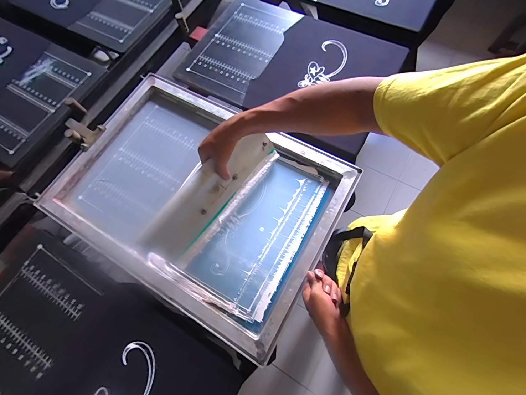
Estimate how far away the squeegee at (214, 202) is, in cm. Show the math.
Edges: (264, 134), (159, 256)
True size: about 34.4 cm
Size in pixels = sqrt((264 - 159)^2 + (256 - 134)^2) = 161 px
Focal length: about 240 px
Distance from the camera = focal length * true size / size in pixels = 240 * 34.4 / 161 = 51.3 cm
